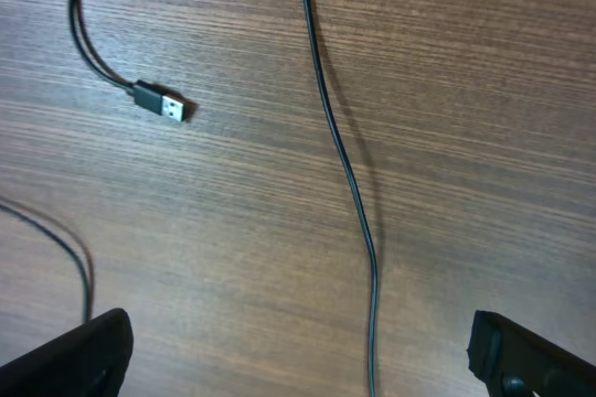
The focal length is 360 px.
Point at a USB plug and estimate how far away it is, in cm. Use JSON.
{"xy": [153, 98], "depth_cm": 19.7}
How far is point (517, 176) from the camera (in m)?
0.185
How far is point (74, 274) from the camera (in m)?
0.241
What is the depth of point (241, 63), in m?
0.194
